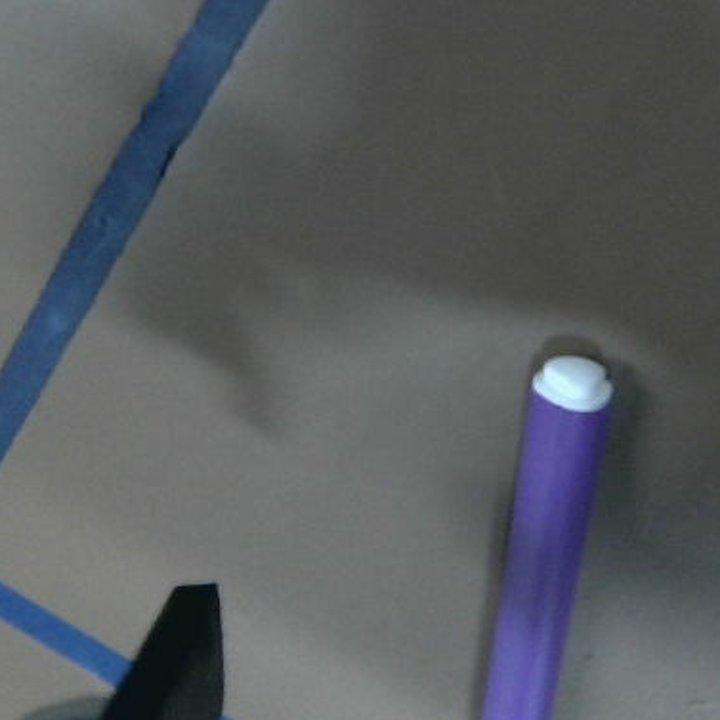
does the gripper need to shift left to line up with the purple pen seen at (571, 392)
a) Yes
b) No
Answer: b
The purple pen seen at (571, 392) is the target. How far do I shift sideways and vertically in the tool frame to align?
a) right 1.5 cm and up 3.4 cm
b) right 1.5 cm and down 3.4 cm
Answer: a
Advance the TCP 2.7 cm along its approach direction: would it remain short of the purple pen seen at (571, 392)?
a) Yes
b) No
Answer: b
